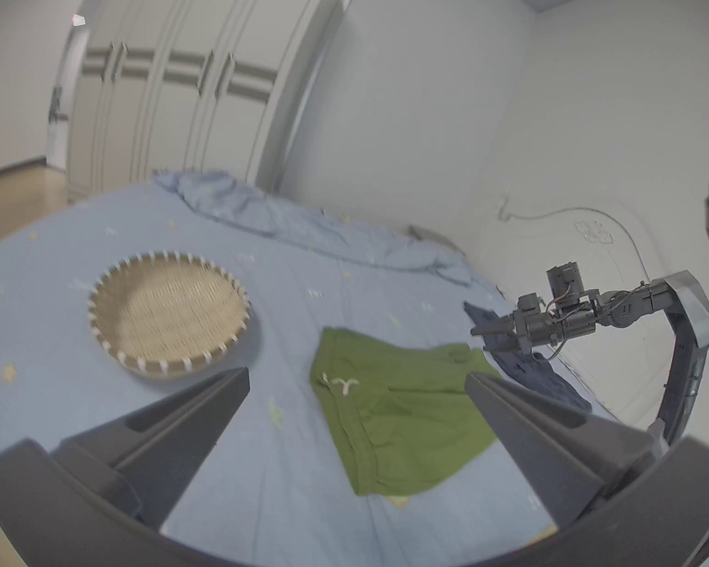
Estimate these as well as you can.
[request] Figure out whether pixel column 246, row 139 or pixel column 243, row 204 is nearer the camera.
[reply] pixel column 243, row 204
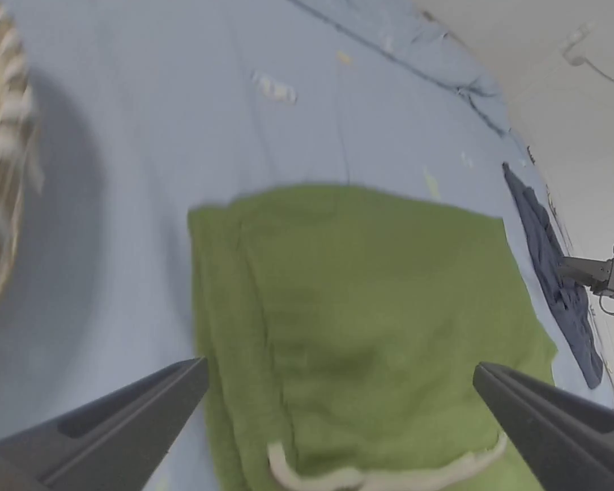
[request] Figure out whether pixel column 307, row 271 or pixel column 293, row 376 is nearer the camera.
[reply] pixel column 293, row 376
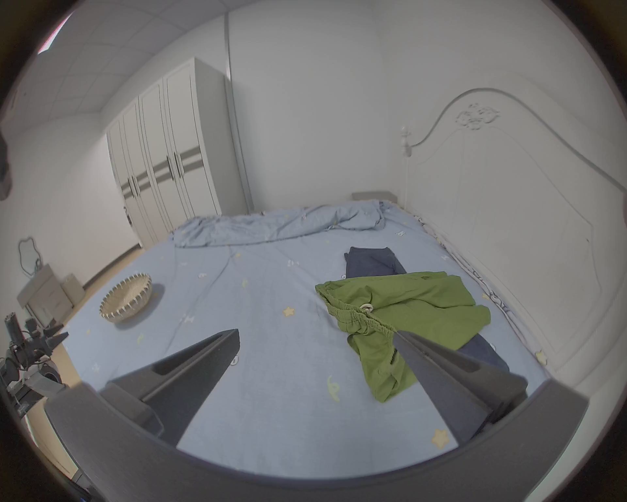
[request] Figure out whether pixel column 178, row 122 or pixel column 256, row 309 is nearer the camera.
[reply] pixel column 256, row 309
